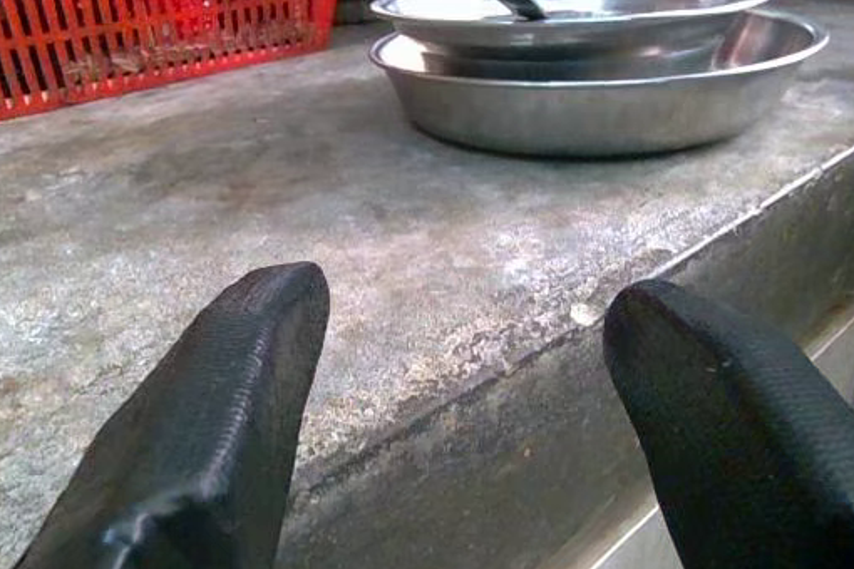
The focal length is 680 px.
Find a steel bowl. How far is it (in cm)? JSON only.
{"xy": [657, 109], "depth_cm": 22.6}
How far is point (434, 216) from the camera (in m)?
0.215
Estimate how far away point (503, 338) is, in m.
0.154
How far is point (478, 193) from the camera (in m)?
0.229
